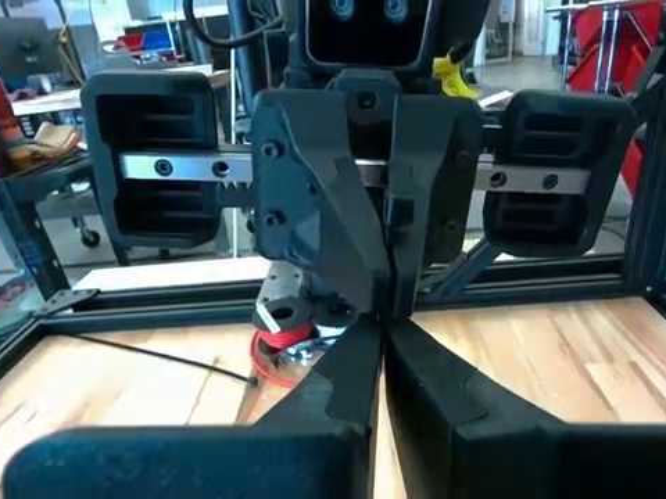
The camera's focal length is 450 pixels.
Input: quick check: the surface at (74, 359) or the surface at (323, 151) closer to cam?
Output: the surface at (323, 151)
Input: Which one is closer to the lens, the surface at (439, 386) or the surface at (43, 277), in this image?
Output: the surface at (439, 386)
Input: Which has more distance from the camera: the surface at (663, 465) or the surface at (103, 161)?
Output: the surface at (103, 161)
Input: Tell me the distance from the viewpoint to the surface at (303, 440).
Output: around 3.4 centimeters
